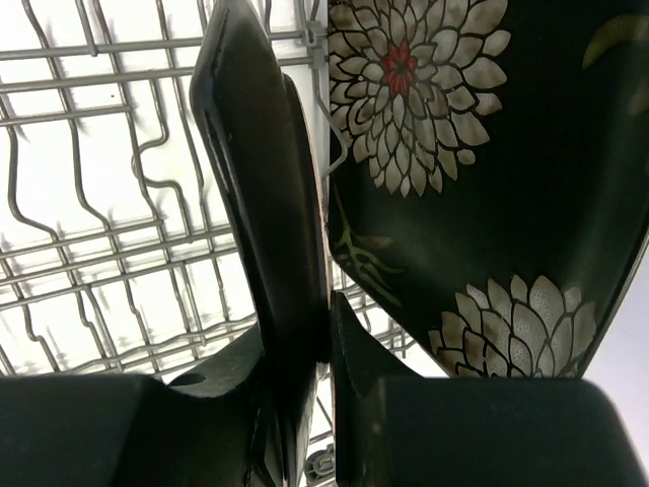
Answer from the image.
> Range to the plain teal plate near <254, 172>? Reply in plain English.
Seen from the camera, the plain teal plate near <254, 172> lies at a depth of 0.084m.
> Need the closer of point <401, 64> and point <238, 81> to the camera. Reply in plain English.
Of point <401, 64> and point <238, 81>, nearest the camera position is point <238, 81>.
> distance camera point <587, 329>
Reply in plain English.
Point <587, 329> is at a depth of 0.141m.
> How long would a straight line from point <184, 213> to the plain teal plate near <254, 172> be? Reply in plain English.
Point <184, 213> and the plain teal plate near <254, 172> are 0.190m apart.
